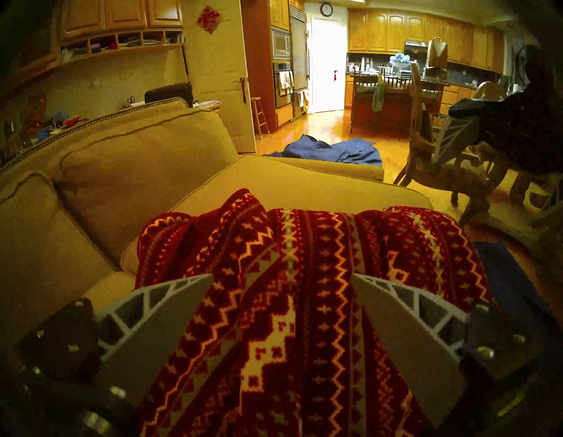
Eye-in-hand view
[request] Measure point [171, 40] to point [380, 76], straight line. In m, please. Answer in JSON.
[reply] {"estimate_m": 2.791}
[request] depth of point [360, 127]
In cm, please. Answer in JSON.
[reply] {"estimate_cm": 357.3}
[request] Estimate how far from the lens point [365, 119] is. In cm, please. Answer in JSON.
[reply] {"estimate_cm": 345.7}
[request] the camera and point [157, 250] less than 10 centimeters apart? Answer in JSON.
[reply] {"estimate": false}
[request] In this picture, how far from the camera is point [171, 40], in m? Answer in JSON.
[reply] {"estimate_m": 1.786}
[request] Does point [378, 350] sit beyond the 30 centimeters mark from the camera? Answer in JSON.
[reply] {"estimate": false}
